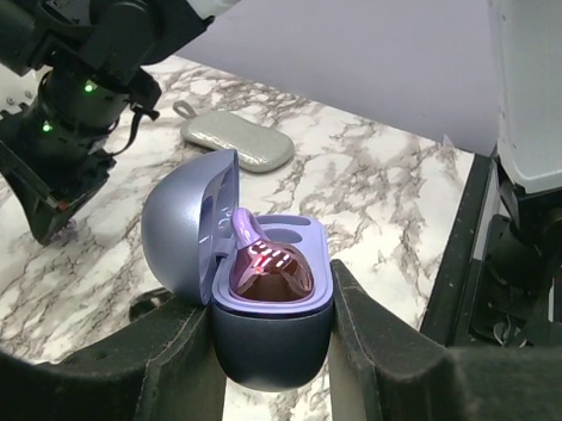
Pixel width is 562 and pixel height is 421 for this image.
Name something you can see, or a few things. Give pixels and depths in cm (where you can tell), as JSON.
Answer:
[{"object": "dark oval pouch", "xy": [236, 141]}, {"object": "charging case", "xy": [272, 338], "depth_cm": 9.4}]

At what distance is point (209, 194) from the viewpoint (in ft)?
0.343

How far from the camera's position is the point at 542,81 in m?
0.322

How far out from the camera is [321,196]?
570 millimetres

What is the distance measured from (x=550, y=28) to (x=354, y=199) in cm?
30.6

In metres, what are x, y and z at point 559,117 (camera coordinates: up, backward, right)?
(0.069, -0.339, 0.208)

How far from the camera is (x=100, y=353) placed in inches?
2.93

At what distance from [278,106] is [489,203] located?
343 mm

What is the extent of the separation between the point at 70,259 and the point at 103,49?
0.229m

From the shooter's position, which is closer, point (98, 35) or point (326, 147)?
point (98, 35)

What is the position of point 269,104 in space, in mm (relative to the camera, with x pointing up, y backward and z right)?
(167, -736, -18)

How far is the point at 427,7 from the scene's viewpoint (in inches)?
25.79

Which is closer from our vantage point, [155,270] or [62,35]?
[155,270]

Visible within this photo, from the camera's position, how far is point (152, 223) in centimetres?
9.8

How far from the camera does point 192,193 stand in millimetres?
99

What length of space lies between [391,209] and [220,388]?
1.571ft

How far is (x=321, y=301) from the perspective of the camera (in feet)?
0.319

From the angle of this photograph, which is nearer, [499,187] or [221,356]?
[221,356]
